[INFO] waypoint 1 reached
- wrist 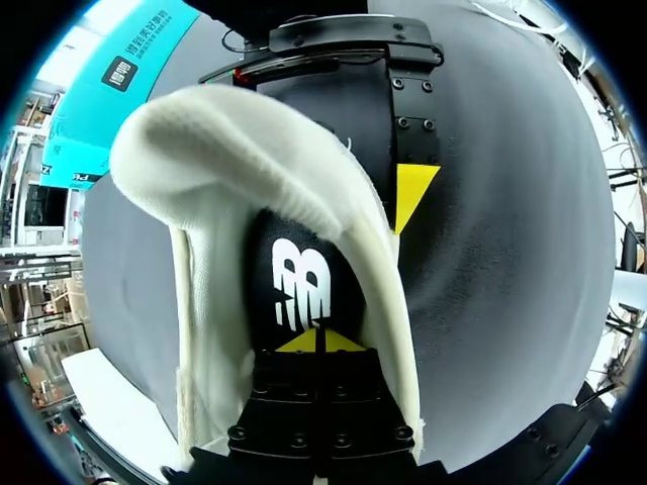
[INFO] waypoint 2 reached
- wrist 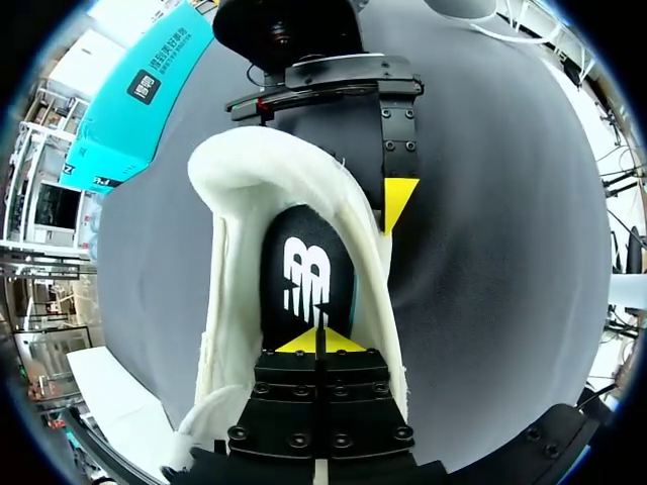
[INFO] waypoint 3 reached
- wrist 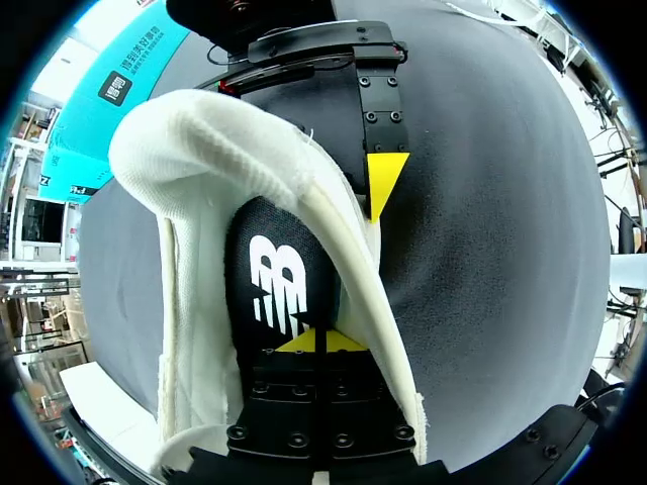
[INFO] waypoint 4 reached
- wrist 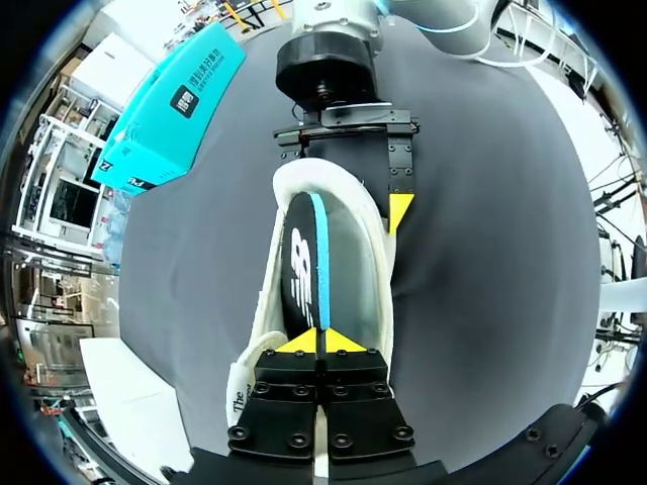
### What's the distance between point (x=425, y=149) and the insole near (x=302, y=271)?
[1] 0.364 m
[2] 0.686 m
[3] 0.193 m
3

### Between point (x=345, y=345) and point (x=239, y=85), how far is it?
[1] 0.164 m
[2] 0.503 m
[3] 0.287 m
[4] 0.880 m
2

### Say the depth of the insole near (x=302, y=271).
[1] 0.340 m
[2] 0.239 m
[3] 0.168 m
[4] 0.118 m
4

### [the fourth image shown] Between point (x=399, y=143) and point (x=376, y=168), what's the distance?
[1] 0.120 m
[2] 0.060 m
2

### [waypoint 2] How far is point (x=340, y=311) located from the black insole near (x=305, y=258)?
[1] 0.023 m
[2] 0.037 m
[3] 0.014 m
2

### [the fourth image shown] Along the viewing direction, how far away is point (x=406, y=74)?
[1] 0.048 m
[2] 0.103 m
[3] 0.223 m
3

